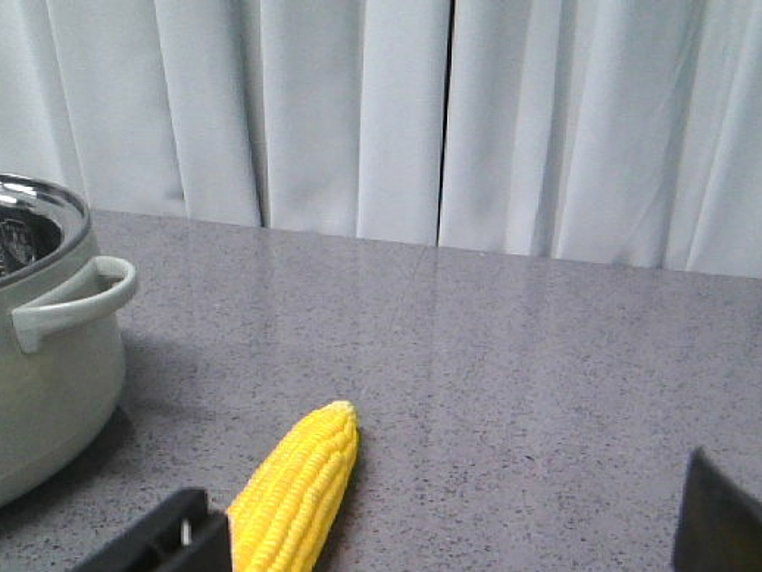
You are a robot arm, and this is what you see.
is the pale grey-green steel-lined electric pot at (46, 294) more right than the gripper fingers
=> No
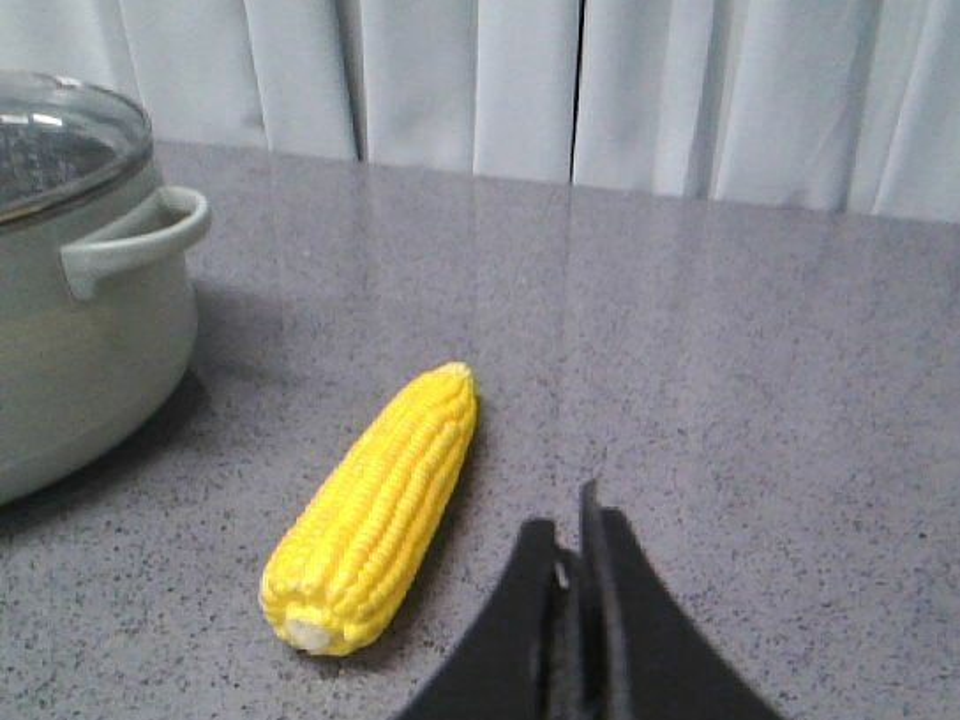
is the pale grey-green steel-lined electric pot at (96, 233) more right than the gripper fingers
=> No
